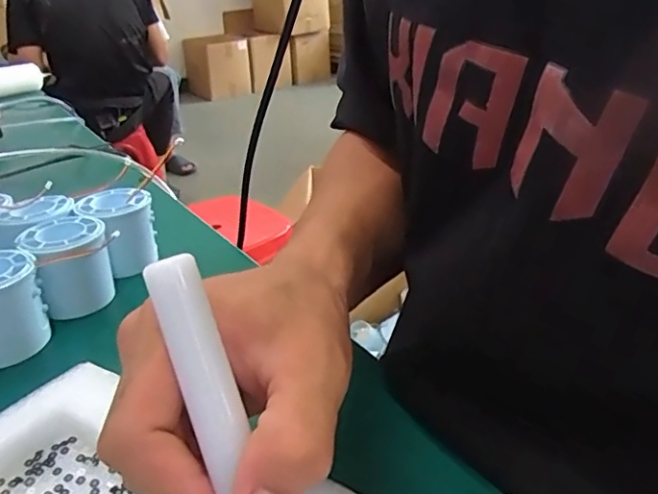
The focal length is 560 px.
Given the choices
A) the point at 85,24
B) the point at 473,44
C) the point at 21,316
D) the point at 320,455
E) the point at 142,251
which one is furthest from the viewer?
the point at 85,24

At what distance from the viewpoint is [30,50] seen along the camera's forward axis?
4.937 feet

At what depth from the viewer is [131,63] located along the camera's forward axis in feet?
5.368

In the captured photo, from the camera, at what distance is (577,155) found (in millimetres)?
170

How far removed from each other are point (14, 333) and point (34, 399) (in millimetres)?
92

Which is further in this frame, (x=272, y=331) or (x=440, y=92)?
(x=440, y=92)

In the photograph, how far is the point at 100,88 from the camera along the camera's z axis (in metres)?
1.616

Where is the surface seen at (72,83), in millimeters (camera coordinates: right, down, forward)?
(-745, -474, 1568)

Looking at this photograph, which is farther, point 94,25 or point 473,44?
point 94,25

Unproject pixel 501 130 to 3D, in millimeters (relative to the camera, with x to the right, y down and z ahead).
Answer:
(59, -40, 195)

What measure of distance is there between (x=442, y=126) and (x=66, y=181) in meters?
0.589

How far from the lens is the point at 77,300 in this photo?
1.179 ft

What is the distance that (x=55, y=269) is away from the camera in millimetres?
343

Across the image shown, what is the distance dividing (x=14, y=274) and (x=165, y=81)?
6.089 feet

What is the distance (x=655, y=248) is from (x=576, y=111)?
0.044 metres

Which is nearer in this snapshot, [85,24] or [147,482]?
[147,482]

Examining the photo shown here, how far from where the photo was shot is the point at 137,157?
6.088 ft

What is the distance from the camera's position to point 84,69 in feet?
5.159

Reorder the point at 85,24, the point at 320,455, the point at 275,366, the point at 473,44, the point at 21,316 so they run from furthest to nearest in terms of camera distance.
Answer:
the point at 85,24 → the point at 21,316 → the point at 473,44 → the point at 275,366 → the point at 320,455

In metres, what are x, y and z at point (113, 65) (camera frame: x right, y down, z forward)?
(-0.641, -0.538, 1.614)

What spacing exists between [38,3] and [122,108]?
0.358 meters

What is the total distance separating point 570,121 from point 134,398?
0.151 metres

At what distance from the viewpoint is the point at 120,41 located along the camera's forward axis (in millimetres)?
1575
